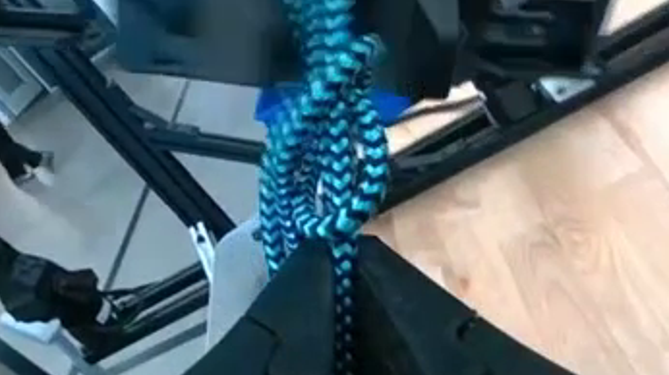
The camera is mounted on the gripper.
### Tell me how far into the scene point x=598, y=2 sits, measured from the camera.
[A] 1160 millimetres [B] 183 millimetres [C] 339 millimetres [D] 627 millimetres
[B]

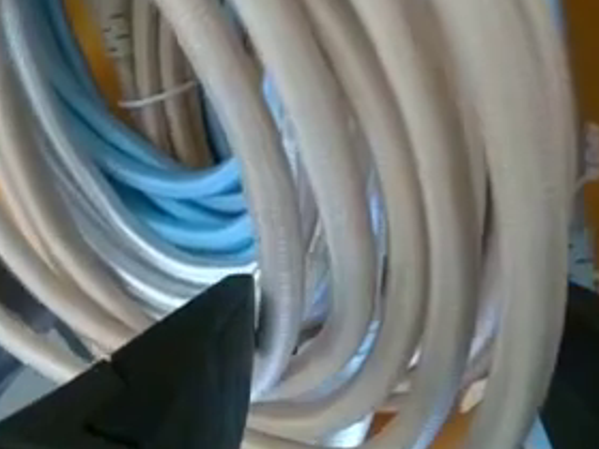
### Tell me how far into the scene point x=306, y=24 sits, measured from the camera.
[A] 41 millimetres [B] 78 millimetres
[B]

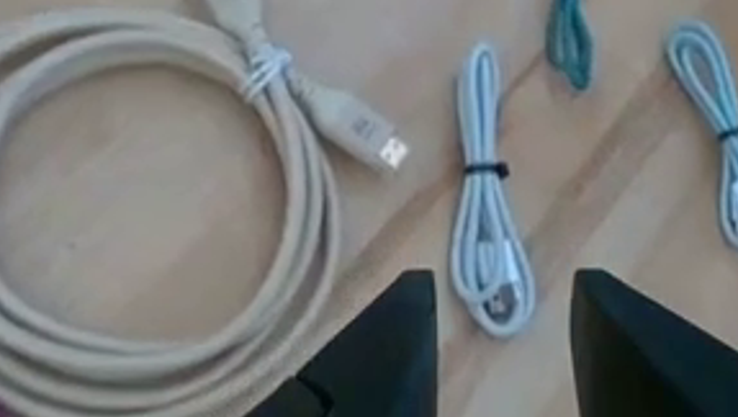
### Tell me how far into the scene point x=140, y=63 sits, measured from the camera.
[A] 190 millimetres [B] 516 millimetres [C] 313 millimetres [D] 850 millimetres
[C]

